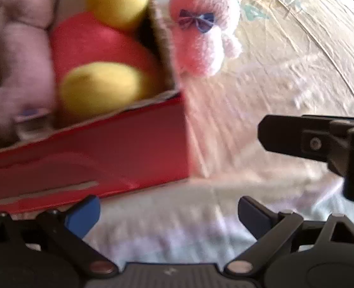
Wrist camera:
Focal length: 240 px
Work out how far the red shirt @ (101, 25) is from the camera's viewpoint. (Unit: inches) 4.5 inches, roughly.
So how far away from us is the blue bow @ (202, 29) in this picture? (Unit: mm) The depth is 215 millimetres.
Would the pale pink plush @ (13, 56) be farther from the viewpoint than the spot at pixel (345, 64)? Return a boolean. False
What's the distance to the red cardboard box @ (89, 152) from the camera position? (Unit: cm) Roughly 10.9 centimetres.
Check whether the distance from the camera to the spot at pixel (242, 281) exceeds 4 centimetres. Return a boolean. True
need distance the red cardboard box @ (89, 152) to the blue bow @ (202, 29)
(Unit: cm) They're about 17.3 centimetres apart.
